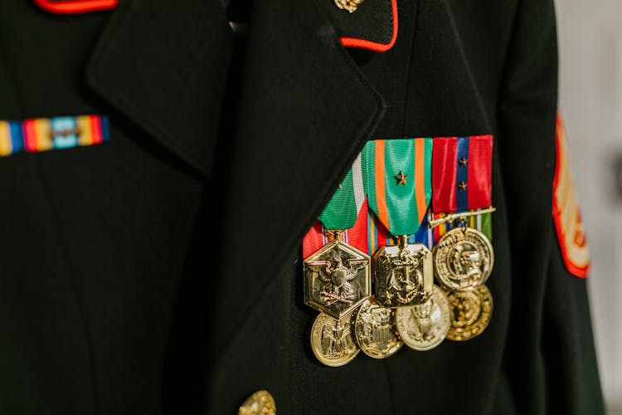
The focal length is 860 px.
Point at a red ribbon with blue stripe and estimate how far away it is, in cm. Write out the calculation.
Pixel: (461, 173)
Edges: (454, 211), (468, 137)
Size in the image = sqrt((468 - 454)^2 + (211 - 137)^2) = 75 px
Actual size ≈ 4.2 cm
Depth = focal length * actual size / size in the image = 860 * 4.2 / 75 = 48.2 cm
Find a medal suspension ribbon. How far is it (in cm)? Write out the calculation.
Pixel: (399, 182)
Edges: (397, 139), (401, 235)
Size in the image = sqrt((401 - 397)^2 + (235 - 139)^2) = 96 px
Actual size ≈ 5.1 cm
Depth = focal length * actual size / size in the image = 860 * 5.1 / 96 = 45.7 cm
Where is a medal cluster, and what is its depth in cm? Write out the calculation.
Pixel: (405, 264)
Edges: (345, 363), (444, 139)
Size in the image = sqrt((444 - 345)^2 + (363 - 139)^2) = 245 px
Actual size ≈ 13.3 cm
Depth = focal length * actual size / size in the image = 860 * 13.3 / 245 = 46.7 cm
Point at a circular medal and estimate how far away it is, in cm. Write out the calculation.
Pixel: (425, 321)
Edges: (405, 343), (446, 295)
Size in the image = sqrt((446 - 405)^2 + (343 - 295)^2) = 63 px
Actual size ≈ 3.5 cm
Depth = focal length * actual size / size in the image = 860 * 3.5 / 63 = 47.8 cm
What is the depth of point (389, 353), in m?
0.47
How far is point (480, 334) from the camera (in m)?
0.49
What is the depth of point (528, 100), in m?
0.49
